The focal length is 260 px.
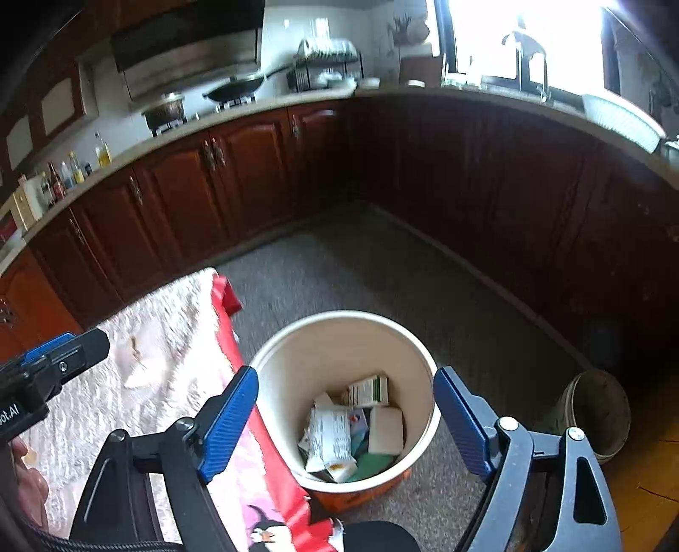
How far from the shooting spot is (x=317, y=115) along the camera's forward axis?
1.06 metres

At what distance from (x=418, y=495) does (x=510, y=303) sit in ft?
2.58

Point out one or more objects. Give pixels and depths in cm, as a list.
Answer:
- bucket (271, 361): 37.8 cm
- trash (335, 432): 41.9 cm

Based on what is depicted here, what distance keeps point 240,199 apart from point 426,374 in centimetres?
119.5

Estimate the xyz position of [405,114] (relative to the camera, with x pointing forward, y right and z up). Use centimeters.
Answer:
(85.5, 26.9, 76.0)

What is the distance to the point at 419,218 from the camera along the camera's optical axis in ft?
3.78

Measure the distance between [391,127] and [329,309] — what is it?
0.85 m

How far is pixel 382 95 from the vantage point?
0.88 meters

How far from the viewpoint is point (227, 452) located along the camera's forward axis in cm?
7.0

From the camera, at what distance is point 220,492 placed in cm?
14.1

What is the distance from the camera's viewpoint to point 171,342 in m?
0.28

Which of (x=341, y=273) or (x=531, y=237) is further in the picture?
(x=341, y=273)

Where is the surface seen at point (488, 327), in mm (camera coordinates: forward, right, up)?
(840, 542, -102)

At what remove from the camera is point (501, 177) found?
652mm

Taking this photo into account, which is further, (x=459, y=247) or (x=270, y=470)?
(x=459, y=247)

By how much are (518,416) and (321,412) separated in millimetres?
607

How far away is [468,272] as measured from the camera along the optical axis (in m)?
1.05

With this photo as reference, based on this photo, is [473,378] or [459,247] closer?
[473,378]
